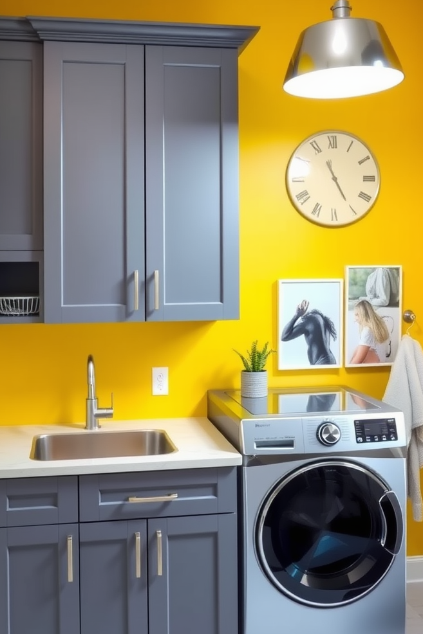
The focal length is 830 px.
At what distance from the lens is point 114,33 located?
296 centimetres

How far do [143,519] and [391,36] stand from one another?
234 centimetres

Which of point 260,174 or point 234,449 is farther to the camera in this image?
point 260,174

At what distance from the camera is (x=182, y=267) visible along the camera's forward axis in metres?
3.05

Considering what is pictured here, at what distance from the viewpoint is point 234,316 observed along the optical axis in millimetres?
3098

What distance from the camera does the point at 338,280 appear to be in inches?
141

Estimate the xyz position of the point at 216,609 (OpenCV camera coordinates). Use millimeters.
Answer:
(17, 983, 2737)

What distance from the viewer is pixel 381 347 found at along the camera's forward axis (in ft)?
11.9

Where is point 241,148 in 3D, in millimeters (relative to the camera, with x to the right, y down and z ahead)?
(127, -707, 3509)

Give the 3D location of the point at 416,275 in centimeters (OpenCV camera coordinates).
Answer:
(91, -18, 369)

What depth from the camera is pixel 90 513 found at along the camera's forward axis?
2.64m

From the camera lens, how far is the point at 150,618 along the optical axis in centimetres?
268

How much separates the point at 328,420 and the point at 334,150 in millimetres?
1279

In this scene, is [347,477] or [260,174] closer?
[347,477]

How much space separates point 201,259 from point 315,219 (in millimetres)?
708

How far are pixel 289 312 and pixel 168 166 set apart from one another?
34.5 inches

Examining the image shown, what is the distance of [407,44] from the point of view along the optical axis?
3.66 meters

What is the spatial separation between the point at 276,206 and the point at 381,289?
0.59 m

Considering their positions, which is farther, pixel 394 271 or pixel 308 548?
pixel 394 271

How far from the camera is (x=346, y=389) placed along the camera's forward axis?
346 cm

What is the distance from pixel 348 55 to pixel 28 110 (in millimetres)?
1152
